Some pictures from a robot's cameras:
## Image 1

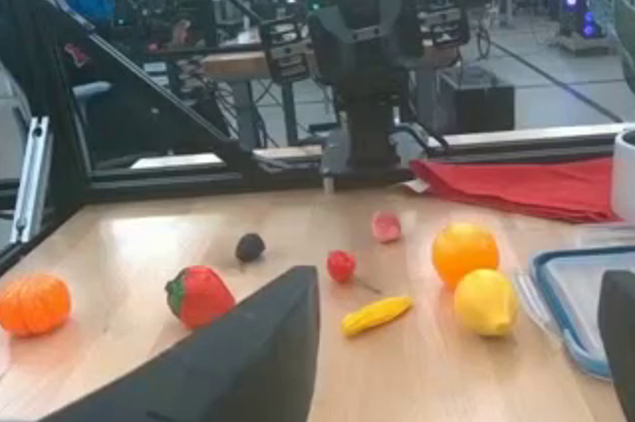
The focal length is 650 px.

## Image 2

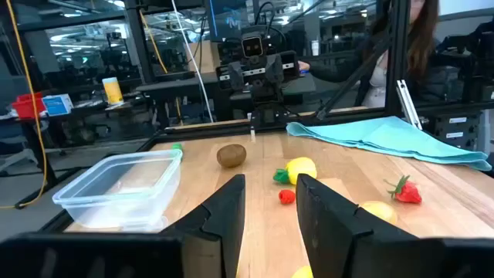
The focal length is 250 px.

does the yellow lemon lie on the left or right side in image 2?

Right

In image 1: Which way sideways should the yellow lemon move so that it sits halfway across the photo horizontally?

Left

